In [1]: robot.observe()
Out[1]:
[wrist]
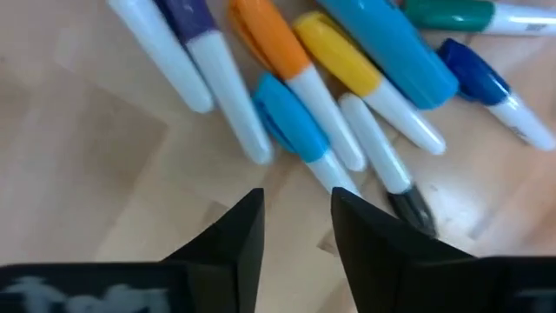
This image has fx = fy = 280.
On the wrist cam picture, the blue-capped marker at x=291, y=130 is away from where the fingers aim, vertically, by 0.03 meters up.
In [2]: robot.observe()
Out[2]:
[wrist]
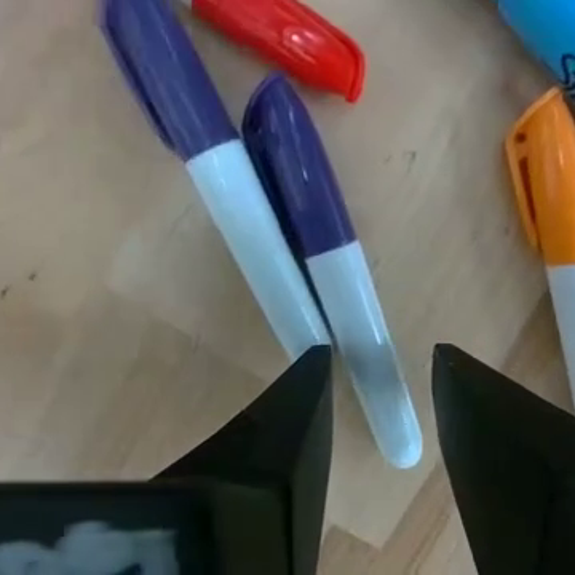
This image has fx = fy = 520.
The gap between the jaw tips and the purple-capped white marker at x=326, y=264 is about 0.03 meters.
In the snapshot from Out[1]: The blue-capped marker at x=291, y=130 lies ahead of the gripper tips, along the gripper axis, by 0.01 meters.
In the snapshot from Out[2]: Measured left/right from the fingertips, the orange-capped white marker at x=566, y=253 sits 0.04 meters to the right.
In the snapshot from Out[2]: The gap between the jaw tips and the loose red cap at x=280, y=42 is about 0.07 meters.
